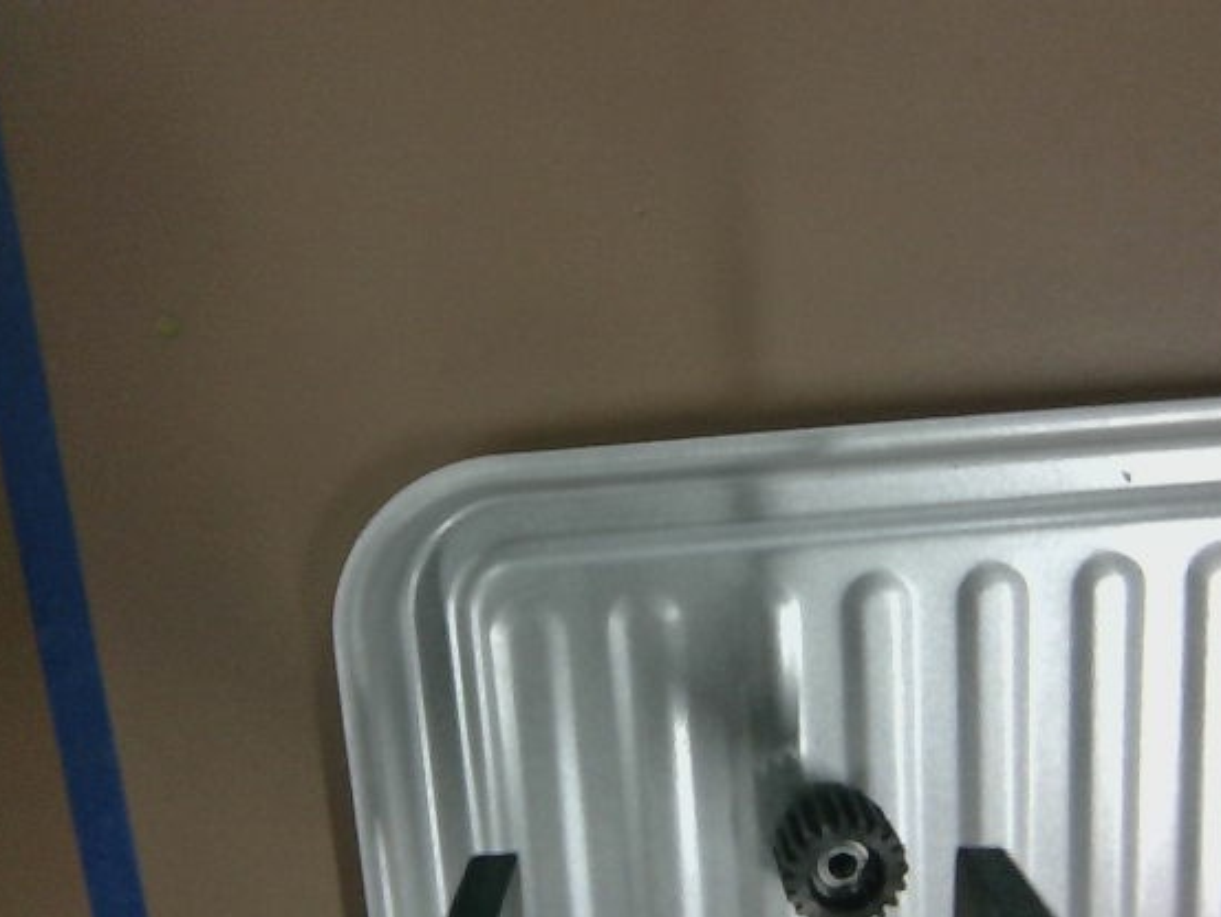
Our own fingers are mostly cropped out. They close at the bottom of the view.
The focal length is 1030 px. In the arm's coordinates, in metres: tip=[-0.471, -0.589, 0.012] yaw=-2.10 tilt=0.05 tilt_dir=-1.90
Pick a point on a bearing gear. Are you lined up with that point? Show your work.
Bearing gear: at (836, 862)
Spot straight below the gripper: (719, 840)
Error right in the picture ~ 0.019 m
Error up in the picture ~ -0.001 m
Picture right, in the arm's axes = (cos(yaw), sin(yaw)) = (cos(-2.10), sin(-2.10)) = (-0.505, -0.863)
Picture up, in the arm's axes = (-sin(yaw), cos(yaw)) = (0.863, -0.505)
Move = error right * picture right + error up * picture up = 0.019 * (-0.505, -0.863) + (-0.001) * (0.863, -0.505) = (-0.010, -0.016) m
Goal = tip + move = (-0.471, -0.589) + (-0.010, -0.016) = (-0.481, -0.605) m
Length of the move = sqrt((-0.010)**2 + (-0.016)**2) = 0.019 m
Lined up (within 0.02 m)? 0.019 < 0.02, so yes
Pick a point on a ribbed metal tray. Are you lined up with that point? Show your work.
Ribbed metal tray: at (613, 640)
Spot straight below the gripper: (719, 840)
Error right in the picture ~ -0.017 m
Error up in the picture ~ 0.037 m
Picture right, in the arm's axes = (cos(yaw), sin(yaw)) = (cos(-2.10), sin(-2.10)) = (-0.505, -0.863)
Picture up, in the arm's axes = (-sin(yaw), cos(yaw)) = (0.863, -0.505)
Move = error right * picture right + error up * picture up = -0.017 * (-0.505, -0.863) + 0.037 * (0.863, -0.505) = (0.041, -0.004) m
Goal = tip + move = (-0.471, -0.589) + (0.041, -0.004) = (-0.430, -0.593) m
Length of the move = sqrt(0.041**2 + (-0.004)**2) = 0.041 m
Lined up (within 0.02 m)? 0.041 >= 0.02, so no
